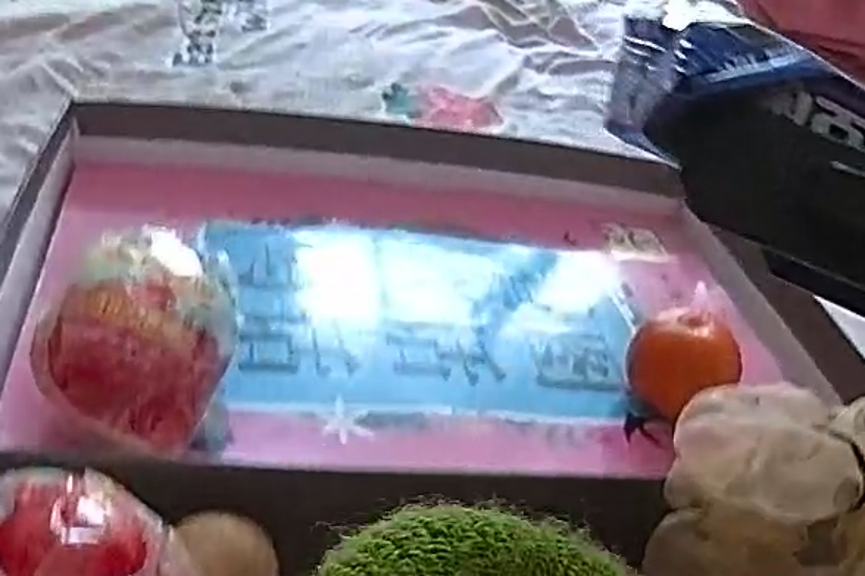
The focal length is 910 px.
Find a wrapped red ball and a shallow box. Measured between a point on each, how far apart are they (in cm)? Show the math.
Wrapped red ball: at (134, 341), depth ~ 22.4 cm
Shallow box: at (16, 282), depth ~ 28.5 cm
Offset in the image plane ~ 6.2 cm
Depth offset = 28.5 - 22.4 = 6.1 cm
Total distance = sqrt(offset in the image plane**2 + depth offset**2) = sqrt(6.2**2 + 6.1**2) = 8.7 cm
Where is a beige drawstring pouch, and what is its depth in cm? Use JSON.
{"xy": [796, 562], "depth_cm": 20.1}
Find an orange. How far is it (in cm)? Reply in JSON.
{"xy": [686, 356], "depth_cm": 28.6}
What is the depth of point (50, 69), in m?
0.439
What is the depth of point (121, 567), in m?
0.155
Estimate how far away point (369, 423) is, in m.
0.276
